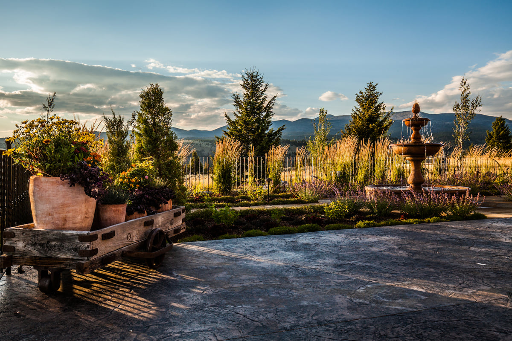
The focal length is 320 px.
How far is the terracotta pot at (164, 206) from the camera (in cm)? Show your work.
Edge pixels: (157, 212), (172, 203)
Physical span ≈ 20.6 cm
Span in pixels = √((172 − 157)² + (212 − 203)²) = 17 px
Distance = focal length × physical span ÷ span in pixels = 320 × 20.6 ÷ 17 = 387.8 cm
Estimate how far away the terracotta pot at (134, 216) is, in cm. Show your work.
Edge pixels: (125, 217), (146, 212)
Physical span ≈ 22.2 cm
Span in pixels = √((146 − 125)² + (217 − 212)²) = 22 px
Distance = focal length × physical span ÷ span in pixels = 320 × 22.2 ÷ 22 = 322.9 cm
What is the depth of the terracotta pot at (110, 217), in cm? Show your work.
Edge pixels: (98, 215), (125, 215)
Physical span ≈ 24.4 cm
Span in pixels = 125 − 98 = 27 px
Distance = focal length × physical span ÷ span in pixels = 320 × 24.4 ÷ 27 = 289.2 cm
